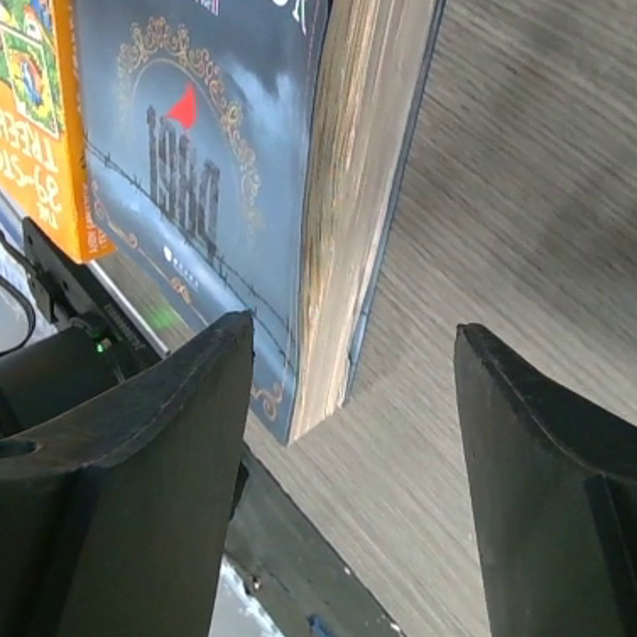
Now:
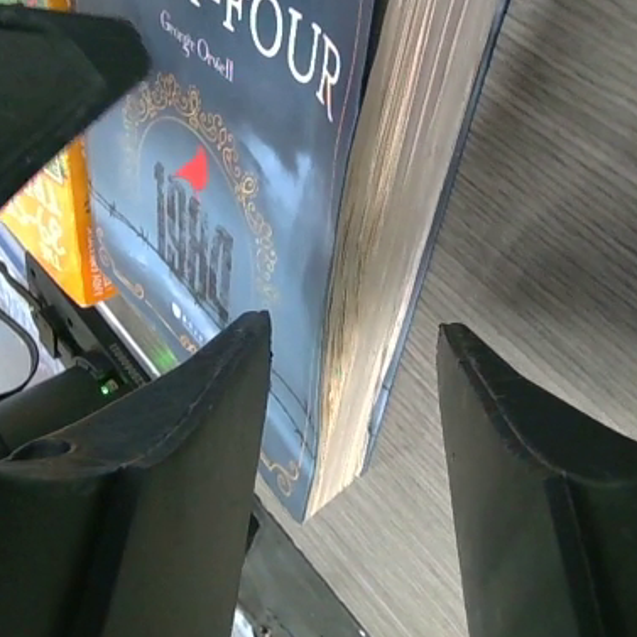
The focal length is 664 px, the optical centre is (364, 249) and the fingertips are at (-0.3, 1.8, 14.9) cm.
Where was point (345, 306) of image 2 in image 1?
[321, 216]
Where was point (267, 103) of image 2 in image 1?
[250, 31]
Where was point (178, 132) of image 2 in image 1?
[169, 73]
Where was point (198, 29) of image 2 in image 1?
out of view
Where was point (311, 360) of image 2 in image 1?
[292, 277]
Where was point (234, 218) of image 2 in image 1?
[220, 149]
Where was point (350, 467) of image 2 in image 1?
[332, 395]
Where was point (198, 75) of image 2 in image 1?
[186, 13]
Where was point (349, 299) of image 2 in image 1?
[324, 208]
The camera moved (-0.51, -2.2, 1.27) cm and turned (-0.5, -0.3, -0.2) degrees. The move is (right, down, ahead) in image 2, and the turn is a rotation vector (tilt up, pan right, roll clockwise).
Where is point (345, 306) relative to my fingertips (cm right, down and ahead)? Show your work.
Match in image 1: (321, 216)
Lens distortion: small
With the camera's turn undone = (321, 216) rotated by (0.5, 0.3, 0.2) degrees = (325, 210)
Disparity in y = 210 - 306 = -96 px
Pixels from centre = 210 - 249 = -39 px
Depth = (focal length * move down - pixels from centre * move ahead) / disparity = (664 * (-2.2) - (-39) * 1.27) / (-96) = (-1460.8 - (-49.53)) / (-96) = -1411.27 / (-96) = 14.7 cm
Right of the camera = (x - centre x) * depth / focal length = (345 - 364) * 14.7 / 664 = -0.4 cm
Down from the camera = (y - centre y) * depth / focal length = (306 - 249) * 14.7 / 664 = 1.3 cm
Offset = (right, down, depth) - fingertips = (-0.4, 1.3, 14.7) - (-0.3, 1.8, 14.9) = (-0.1, -0.5, -0.2) cm
Between the fingers? yes
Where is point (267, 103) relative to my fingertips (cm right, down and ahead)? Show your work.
Match in image 1: (250, 31)
Lens distortion: small
With the camera's turn undone = (250, 31) rotated by (0.5, 0.3, 0.2) degrees = (254, 24)
Disparity in y = 24 - 103 = -79 px
Pixels from centre = 24 - 249 = -225 px
Depth = (focal length * move down - pixels from centre * move ahead) / disparity = (664 * (-2.2) - (-225) * 1.27) / (-79) = (-1460.8 - (-285.75)) / (-79) = -1175.05 / (-79) = 14.9 cm
Right of the camera = (x - centre x) * depth / focal length = (267 - 364) * 14.9 / 664 = -2.2 cm
Down from the camera = (y - centre y) * depth / focal length = (103 - 249) * 14.9 / 664 = -3.3 cm
Offset = (right, down, depth) - fingertips = (-2.2, -3.3, 14.9) - (-0.3, 1.8, 14.9) = (-1.9, -5.1, 0.0) cm
Between the fingers? no
